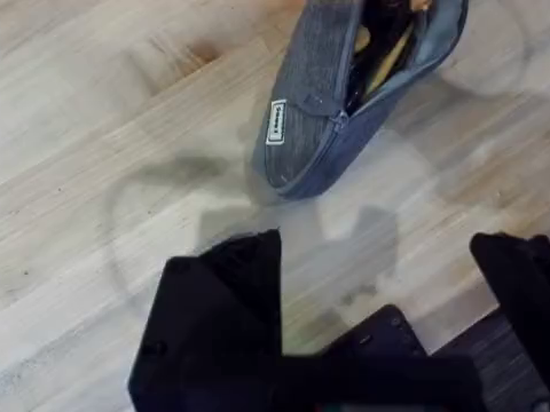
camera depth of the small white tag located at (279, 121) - 35cm.
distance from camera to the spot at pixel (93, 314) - 38cm.
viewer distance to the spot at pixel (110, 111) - 37cm.
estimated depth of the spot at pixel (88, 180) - 37cm.
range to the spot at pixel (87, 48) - 37cm.
